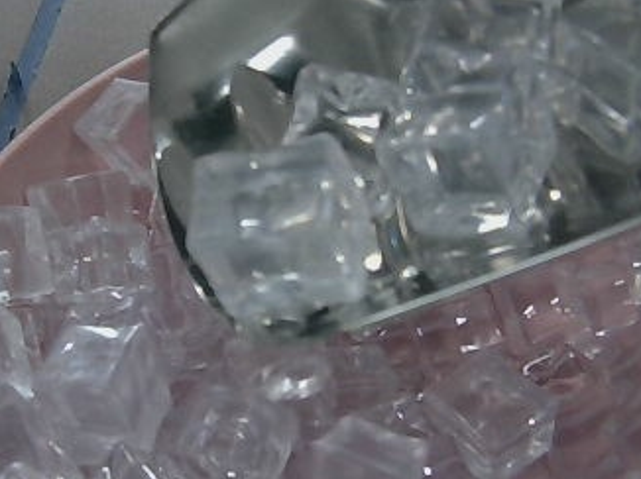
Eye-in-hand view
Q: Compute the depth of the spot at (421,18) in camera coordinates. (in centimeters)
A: The depth is 18.9 cm.
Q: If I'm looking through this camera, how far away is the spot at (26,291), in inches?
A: Approximately 8.3 in.
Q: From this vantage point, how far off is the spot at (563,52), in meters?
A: Depth: 0.186 m.
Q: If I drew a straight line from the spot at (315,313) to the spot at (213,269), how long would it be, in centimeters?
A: About 2.2 cm apart.
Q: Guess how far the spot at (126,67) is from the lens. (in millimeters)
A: About 252 mm from the camera.
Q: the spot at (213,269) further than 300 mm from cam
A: No
